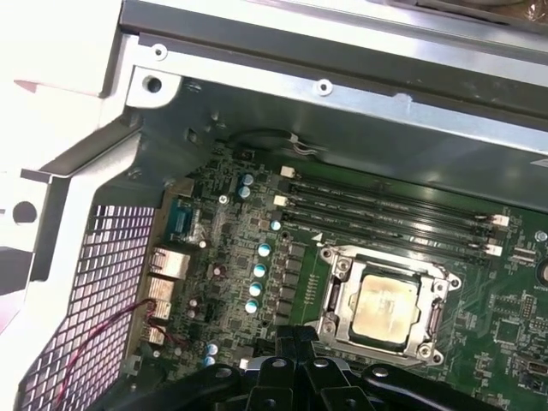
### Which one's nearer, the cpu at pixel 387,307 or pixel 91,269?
pixel 91,269

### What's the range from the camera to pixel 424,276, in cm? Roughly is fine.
24 cm

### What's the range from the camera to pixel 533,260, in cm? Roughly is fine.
24 cm

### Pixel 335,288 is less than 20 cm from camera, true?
nope

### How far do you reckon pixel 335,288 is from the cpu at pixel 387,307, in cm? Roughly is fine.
4 cm

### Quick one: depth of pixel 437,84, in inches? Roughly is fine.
4 in

